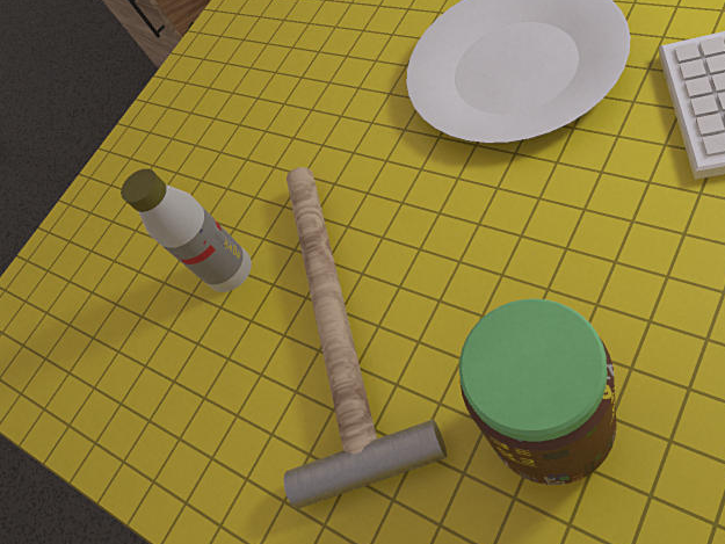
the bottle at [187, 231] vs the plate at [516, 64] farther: The plate.
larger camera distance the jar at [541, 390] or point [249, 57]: Point [249, 57].
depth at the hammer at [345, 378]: 47 cm.
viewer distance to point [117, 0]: 189 cm.
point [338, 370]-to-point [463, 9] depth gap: 15 cm.
